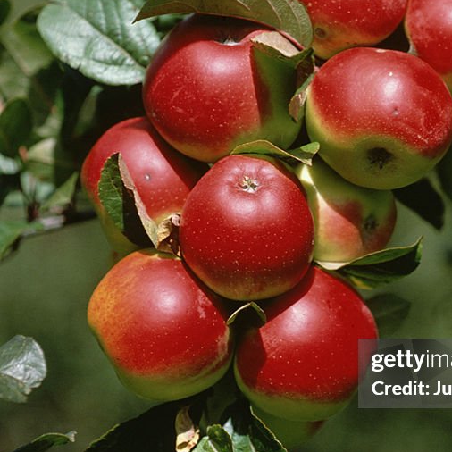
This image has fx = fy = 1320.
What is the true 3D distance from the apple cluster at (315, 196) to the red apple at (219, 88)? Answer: 7.2cm.
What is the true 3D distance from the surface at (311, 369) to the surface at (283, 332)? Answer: 2.0cm.
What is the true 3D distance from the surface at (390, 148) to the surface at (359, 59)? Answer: 4.3cm.
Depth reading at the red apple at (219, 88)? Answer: 59.1cm.
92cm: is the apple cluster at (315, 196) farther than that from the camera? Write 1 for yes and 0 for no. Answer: 0
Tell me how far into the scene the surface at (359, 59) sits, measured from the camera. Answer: 60.3cm.
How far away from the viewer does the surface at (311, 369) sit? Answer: 58.9cm.
